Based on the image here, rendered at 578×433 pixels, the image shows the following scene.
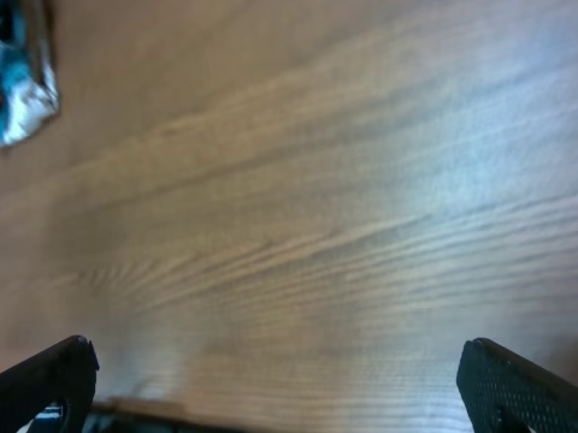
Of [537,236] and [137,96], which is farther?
[137,96]

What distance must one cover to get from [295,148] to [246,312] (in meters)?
0.184

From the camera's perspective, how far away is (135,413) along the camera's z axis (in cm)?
52.4

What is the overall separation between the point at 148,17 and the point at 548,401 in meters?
0.558

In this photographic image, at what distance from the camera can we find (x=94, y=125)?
1.830 feet

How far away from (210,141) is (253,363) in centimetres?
25.2

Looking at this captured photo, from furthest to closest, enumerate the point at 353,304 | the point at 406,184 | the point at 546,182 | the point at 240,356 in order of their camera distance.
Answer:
the point at 240,356 → the point at 353,304 → the point at 406,184 → the point at 546,182

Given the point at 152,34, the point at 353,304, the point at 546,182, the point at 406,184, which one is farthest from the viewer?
the point at 152,34

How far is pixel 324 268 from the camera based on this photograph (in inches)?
14.77

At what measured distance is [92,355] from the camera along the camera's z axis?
9.2 centimetres

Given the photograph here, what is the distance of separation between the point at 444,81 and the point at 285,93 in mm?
149

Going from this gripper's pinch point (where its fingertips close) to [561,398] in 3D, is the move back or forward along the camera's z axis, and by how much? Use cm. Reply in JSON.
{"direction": "back", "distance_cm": 3.0}

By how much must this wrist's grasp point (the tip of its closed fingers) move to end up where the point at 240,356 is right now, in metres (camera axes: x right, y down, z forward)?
(-0.051, 0.121, 0.338)

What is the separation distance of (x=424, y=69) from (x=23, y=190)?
26.90 inches

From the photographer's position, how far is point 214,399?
455 millimetres

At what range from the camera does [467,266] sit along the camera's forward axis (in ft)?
1.016

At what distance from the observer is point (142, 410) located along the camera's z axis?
0.523 metres

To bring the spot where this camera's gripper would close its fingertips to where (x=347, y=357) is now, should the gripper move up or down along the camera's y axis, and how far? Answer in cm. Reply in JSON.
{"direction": "down", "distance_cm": 9.8}

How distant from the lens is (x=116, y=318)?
547mm

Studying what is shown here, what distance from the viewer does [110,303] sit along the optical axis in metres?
0.552

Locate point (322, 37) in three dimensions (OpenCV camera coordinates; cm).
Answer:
(3.1, -16.8, 36.7)

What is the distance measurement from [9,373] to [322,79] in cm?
34.8

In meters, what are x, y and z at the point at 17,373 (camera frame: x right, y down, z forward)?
(-0.049, 0.029, 0.069)

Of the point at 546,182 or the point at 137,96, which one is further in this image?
the point at 137,96

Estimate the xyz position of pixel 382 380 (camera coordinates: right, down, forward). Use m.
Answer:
(0.083, 0.146, 0.350)

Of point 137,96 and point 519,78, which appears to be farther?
point 137,96

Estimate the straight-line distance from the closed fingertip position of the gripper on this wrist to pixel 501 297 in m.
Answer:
0.263
